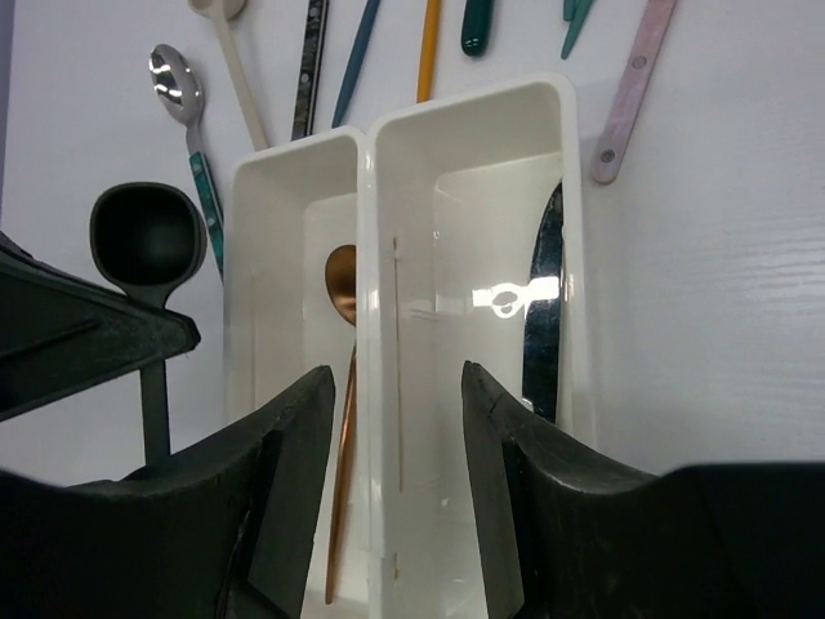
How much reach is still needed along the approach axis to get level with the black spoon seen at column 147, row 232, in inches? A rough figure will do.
4 inches

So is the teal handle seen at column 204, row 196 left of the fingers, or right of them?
left

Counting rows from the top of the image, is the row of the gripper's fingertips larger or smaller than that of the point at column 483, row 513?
smaller

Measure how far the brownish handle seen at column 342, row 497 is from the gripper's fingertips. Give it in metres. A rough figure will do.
0.18 metres

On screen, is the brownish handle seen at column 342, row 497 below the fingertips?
yes

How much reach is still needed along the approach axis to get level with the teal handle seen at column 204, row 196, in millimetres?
228 millimetres

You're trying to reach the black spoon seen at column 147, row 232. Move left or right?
left

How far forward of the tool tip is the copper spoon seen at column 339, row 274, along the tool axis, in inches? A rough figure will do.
5 inches

